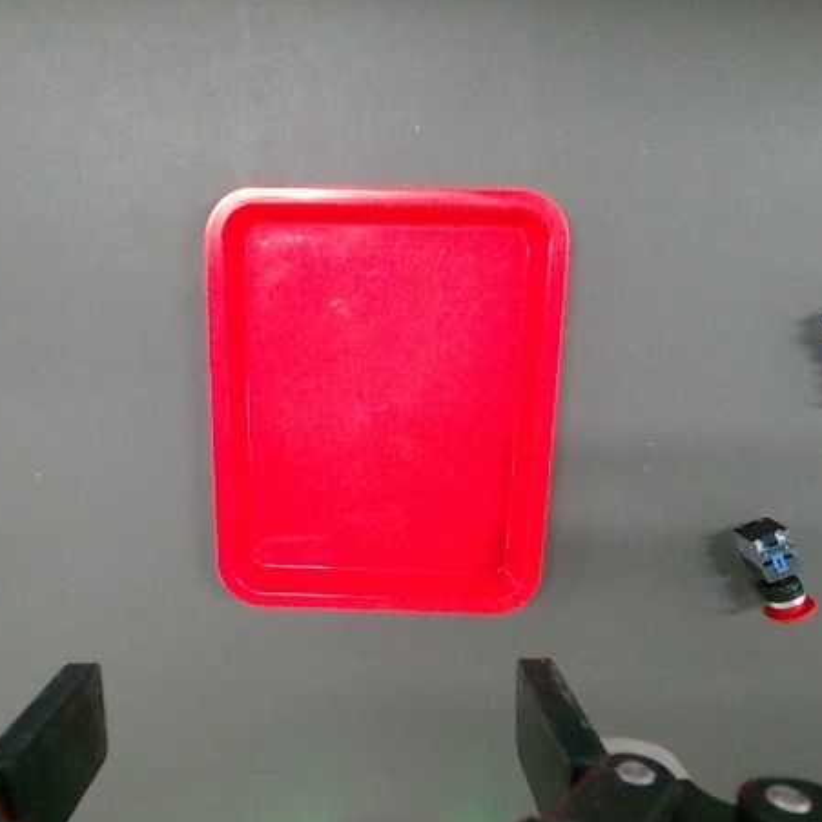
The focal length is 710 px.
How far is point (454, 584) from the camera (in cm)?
59.6
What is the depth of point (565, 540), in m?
0.592
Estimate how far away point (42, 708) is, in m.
0.128
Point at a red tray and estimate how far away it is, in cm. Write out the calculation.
Position in the image: (387, 398)
Opposite edges: (387, 190), (387, 609)
Apparent size = 609 - 190 = 419 px
Actual size: about 33.1 cm
Distance = focal length * actual size / apparent size = 710 * 33.1 / 419 = 56.1 cm
